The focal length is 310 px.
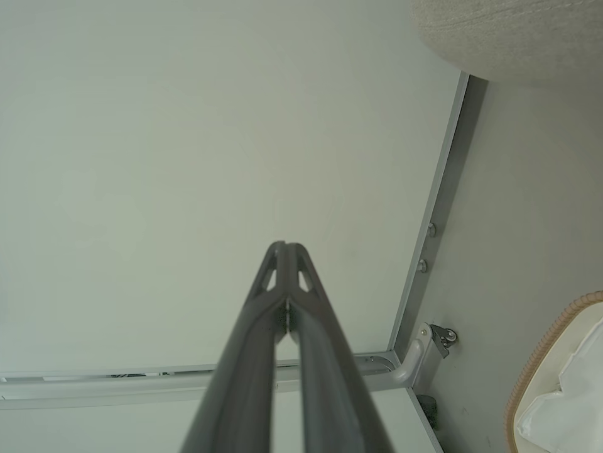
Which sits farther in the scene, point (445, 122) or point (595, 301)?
point (445, 122)

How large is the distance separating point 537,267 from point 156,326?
0.836 m

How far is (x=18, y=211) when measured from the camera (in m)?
0.575

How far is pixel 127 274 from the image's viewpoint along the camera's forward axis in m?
0.689

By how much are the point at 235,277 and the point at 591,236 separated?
0.661m

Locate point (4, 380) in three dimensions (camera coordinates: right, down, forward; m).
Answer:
(-0.804, 0.419, 0.742)

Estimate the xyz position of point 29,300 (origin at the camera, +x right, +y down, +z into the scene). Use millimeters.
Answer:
(-650, 178, 670)

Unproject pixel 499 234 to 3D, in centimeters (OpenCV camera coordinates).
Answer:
(39.3, 1.7, 63.9)

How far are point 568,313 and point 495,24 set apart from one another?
1.008 feet

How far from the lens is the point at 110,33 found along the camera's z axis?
48.3cm

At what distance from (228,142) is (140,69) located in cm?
19.9

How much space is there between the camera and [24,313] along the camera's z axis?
68.5 centimetres

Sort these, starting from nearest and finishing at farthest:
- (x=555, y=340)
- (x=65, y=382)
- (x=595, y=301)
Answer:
(x=595, y=301) < (x=555, y=340) < (x=65, y=382)

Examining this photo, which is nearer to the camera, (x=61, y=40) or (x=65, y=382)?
(x=61, y=40)

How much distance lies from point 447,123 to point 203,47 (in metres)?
0.503

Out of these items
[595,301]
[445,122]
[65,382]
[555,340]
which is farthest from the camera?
[65,382]

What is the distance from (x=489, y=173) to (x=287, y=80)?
0.452m

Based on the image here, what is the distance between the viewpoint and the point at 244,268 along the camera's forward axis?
0.744 m

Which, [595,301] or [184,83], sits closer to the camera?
[595,301]

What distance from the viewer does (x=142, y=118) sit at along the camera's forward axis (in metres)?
0.552

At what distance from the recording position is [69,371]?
2.608 ft

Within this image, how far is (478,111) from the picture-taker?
682 millimetres

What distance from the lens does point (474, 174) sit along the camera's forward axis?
70.1cm
